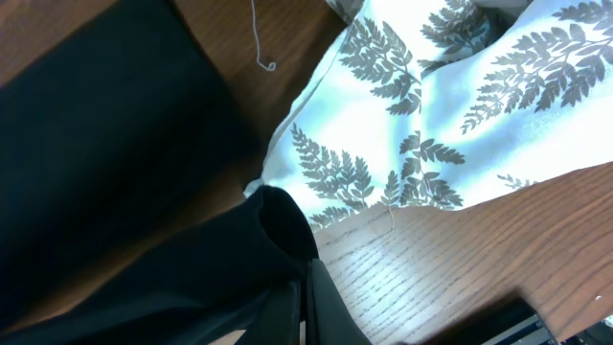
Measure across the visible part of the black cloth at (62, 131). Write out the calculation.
Actual size ~ 14.0 cm
Edge pixels: (23, 72), (133, 238)
Apparent size = sqrt((133 - 23)**2 + (238 - 72)**2) = 199 px
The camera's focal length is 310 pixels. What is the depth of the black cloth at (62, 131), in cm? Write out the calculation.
Depth = focal length * actual size / apparent size = 310 * 14.0 / 199 = 21.8 cm
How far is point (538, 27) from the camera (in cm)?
13.5
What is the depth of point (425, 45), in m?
0.18
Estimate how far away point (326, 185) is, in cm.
21.5
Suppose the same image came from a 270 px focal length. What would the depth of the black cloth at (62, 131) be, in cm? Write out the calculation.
Depth = focal length * actual size / apparent size = 270 * 14.0 / 199 = 19.0 cm
